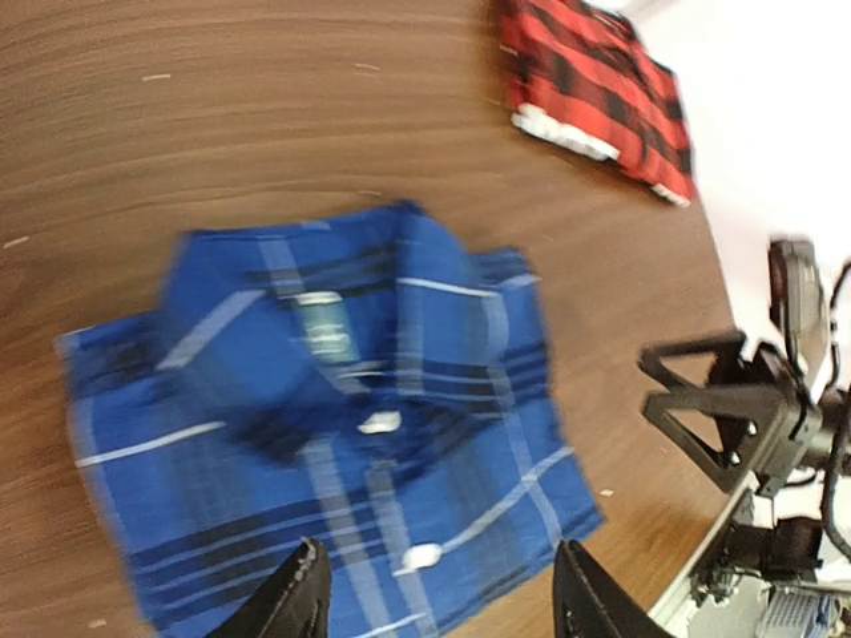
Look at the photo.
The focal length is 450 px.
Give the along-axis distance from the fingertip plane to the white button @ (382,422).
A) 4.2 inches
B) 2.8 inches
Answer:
A)
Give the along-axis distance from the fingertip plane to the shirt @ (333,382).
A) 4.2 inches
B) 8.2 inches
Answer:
A)
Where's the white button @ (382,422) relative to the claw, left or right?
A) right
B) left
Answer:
B)
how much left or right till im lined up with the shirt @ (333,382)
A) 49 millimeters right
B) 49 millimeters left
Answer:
B)
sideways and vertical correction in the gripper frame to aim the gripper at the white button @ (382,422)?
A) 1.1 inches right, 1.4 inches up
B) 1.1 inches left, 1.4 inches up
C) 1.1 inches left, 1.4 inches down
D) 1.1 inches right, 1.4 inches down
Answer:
C)
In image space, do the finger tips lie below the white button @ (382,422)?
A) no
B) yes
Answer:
B)
